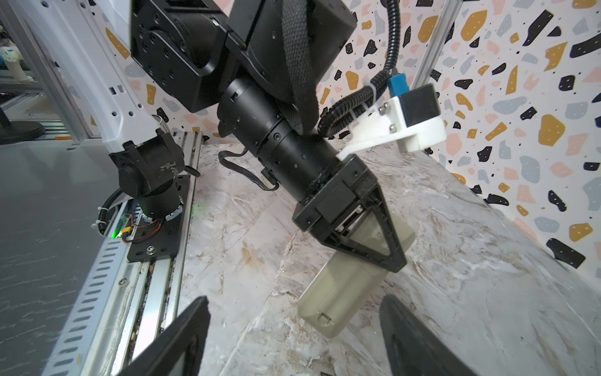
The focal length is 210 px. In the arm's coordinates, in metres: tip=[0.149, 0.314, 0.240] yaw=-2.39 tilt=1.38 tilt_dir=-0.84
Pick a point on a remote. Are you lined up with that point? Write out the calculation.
Remote: pixel (344, 286)
Spot straight below the gripper: below the picture
Error right in the picture ≈ 0.057 m
Error up in the picture ≈ 0.057 m
Picture right, in the arm's axes = (cos(yaw), sin(yaw)) = (cos(-2.39), sin(-2.39)) = (-0.731, -0.683)
Picture up, in the arm's axes = (-sin(yaw), cos(yaw)) = (0.683, -0.731)
Move = error right × picture right + error up × picture up = 0.057 × (-0.731, -0.683) + 0.057 × (0.683, -0.731) = (-0.003, -0.081) m
New position = tip + move = (0.149, 0.314) + (-0.003, -0.081) = (0.146, 0.233) m
Length of the move = √((-0.003)² + (-0.081)²) = 0.081 m
Lined up (within 0.02 m)? 0.081 ≥ 0.02, so no
